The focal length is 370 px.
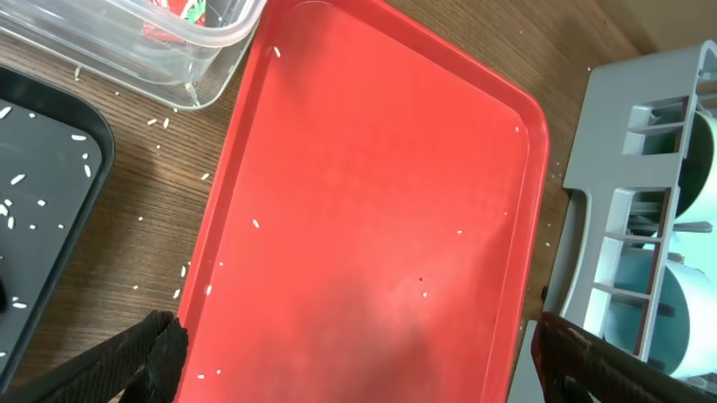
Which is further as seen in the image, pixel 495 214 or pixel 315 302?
pixel 495 214

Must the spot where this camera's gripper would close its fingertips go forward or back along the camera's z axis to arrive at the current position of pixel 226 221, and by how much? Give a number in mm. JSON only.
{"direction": "forward", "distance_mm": 138}

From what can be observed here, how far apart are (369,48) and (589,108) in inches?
11.26

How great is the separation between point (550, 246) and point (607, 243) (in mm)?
58

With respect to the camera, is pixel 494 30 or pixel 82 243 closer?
pixel 82 243

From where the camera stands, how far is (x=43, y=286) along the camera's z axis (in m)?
0.189

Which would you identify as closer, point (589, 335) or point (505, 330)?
point (589, 335)

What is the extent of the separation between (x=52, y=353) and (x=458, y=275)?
0.947ft

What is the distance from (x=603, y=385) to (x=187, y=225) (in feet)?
0.721

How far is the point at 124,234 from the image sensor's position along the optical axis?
0.208 metres

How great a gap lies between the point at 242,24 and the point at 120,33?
0.356 feet

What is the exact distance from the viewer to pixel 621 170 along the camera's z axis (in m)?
0.362

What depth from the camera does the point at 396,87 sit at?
0.295 metres

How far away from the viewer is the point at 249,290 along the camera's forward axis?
24.1cm

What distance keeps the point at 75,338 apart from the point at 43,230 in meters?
0.062

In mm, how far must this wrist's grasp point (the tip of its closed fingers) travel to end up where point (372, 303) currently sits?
196

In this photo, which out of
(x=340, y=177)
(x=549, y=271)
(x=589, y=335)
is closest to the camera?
(x=589, y=335)

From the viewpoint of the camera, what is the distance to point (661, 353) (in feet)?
1.014

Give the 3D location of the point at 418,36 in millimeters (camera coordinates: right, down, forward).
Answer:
(48, -136, 296)

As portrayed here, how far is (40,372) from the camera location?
19.1cm

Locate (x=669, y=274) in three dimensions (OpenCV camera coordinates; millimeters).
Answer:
(267, 62, 309)

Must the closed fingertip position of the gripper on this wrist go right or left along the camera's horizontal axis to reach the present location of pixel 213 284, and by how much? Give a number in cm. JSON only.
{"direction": "left", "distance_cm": 9.2}

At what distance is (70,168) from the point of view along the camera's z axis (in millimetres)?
194

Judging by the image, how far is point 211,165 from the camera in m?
0.231

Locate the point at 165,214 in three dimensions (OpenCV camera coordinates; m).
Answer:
(-0.117, 0.007, 0.218)

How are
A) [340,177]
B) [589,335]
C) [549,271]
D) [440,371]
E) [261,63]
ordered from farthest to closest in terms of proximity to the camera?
[549,271]
[440,371]
[340,177]
[261,63]
[589,335]

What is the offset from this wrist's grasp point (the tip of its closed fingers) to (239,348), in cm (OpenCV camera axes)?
(-7.8, 6.2, 14.2)
